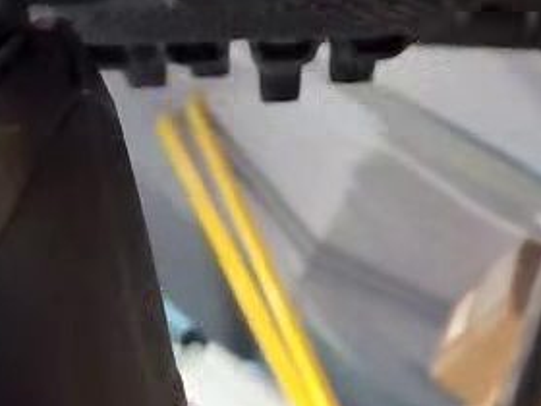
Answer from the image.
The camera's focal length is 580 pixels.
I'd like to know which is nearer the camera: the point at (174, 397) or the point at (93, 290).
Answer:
the point at (93, 290)
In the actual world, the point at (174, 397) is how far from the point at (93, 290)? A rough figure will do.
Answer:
~3 centimeters
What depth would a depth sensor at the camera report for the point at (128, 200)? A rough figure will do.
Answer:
~7 centimeters
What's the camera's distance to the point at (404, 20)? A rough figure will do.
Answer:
~8 centimeters
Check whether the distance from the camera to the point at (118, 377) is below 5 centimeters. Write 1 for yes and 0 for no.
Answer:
0
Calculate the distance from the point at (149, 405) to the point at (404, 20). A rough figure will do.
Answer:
~6 centimeters
